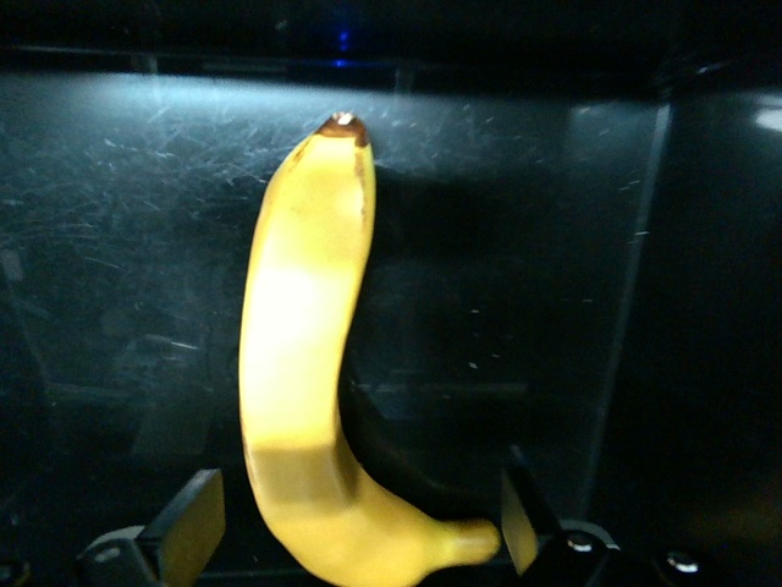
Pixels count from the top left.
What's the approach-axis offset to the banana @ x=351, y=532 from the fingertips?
0.012 metres.

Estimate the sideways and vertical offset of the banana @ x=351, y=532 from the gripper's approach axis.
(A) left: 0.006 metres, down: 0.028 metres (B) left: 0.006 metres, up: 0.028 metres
(A)

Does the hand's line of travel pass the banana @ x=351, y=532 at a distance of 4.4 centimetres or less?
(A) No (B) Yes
(B)

